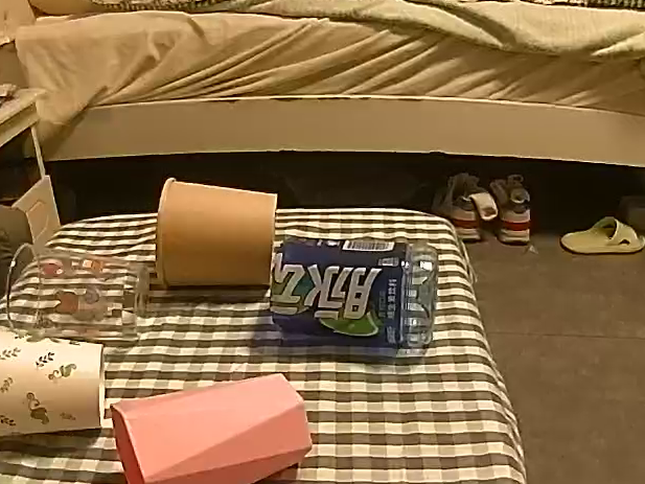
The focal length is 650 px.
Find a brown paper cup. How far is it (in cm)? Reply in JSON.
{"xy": [214, 236], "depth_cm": 47.6}
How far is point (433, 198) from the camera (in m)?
1.68
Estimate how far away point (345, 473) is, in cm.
35.8
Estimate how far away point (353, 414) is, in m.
0.40
